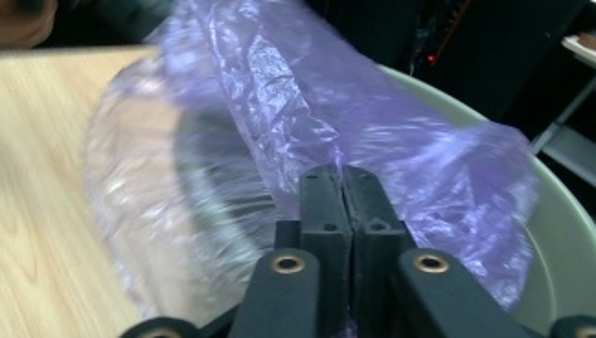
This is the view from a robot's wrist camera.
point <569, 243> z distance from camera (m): 0.212
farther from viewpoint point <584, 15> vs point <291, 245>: point <584, 15>
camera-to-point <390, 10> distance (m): 1.576
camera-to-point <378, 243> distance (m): 0.079
